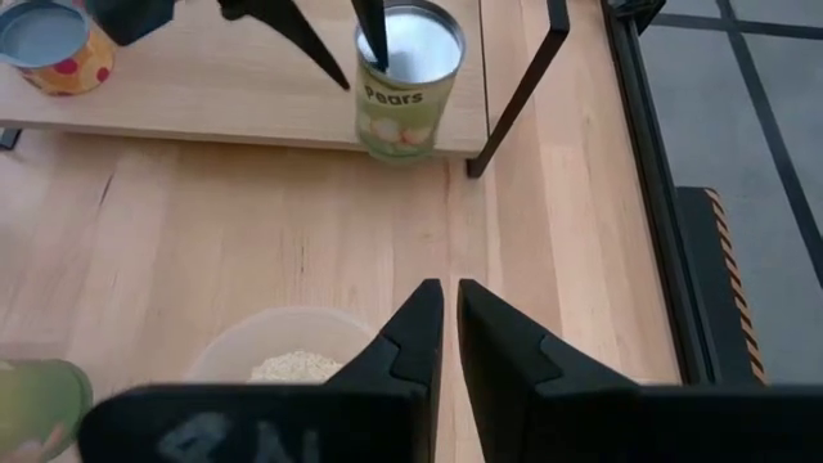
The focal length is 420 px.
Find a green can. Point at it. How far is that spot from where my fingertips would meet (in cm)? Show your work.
Where the fingertips would meet: pixel (453, 302), depth ≈ 10.9 cm
Green can: pixel (401, 95), depth ≈ 25.7 cm
Forward = object depth - fingertip depth = 25.7 - 10.9 = 14.8 cm
Right of the fingertips ≈ -1.7 cm
Down from the fingertips ≈ -10.3 cm
Straight-line distance = √(forward² + right² + down²) = √(14.8² + (-1.7)² + (-10.3)²) = 18.1 cm
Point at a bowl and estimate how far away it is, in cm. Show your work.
Position in the image: (284, 329)
Edges: (201, 355), (366, 325)
Span in pixels = √((366 - 201)² + (355 - 325)²) = 168 px
Actual span ≈ 10.9 cm
Distance = focal length · actual span / span in pixels = 420 · 10.9 / 168 = 27.2 cm
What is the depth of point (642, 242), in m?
0.388
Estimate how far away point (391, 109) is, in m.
0.272
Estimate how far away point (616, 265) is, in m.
0.374
